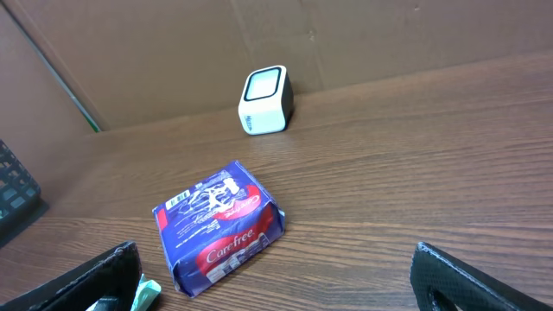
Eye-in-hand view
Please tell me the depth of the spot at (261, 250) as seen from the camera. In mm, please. 317
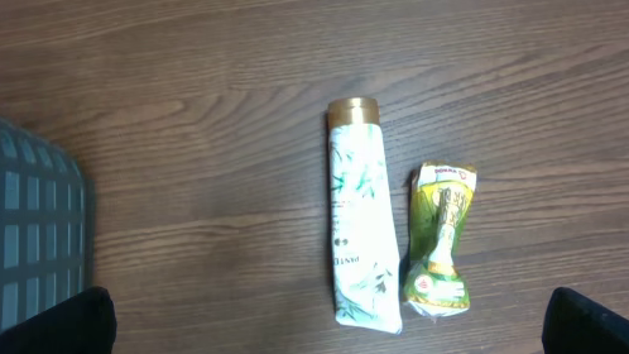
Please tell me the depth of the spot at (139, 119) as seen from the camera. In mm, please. 409
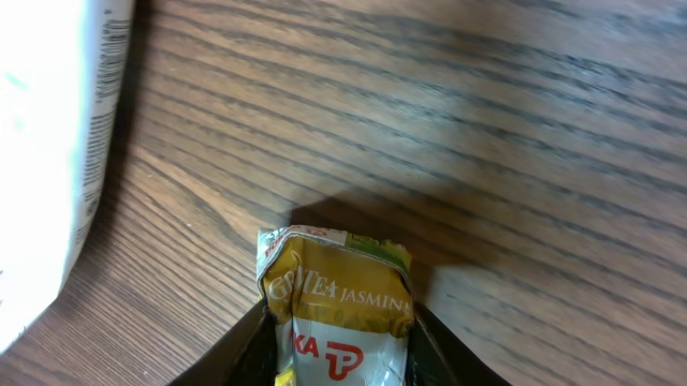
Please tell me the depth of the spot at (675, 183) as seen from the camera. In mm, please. 84
